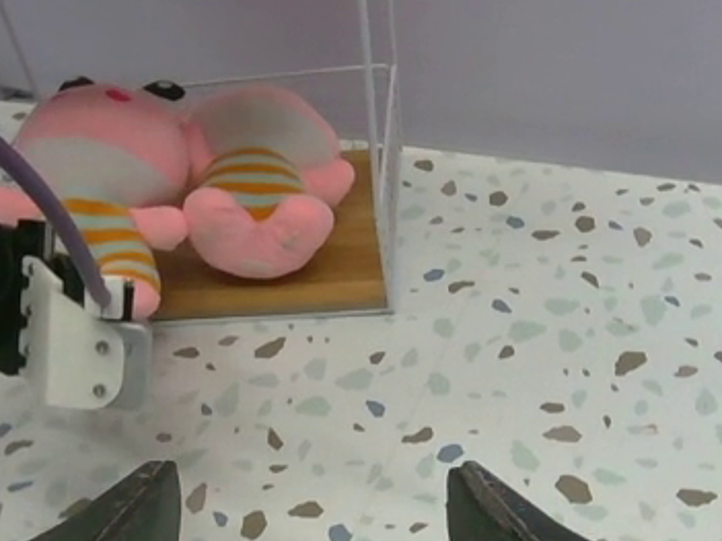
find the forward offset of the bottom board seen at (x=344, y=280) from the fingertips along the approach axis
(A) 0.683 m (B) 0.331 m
B
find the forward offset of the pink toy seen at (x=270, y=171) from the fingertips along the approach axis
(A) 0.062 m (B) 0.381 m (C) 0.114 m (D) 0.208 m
B
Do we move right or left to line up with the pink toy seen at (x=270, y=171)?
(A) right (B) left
B
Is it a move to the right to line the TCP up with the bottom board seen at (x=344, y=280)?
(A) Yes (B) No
A
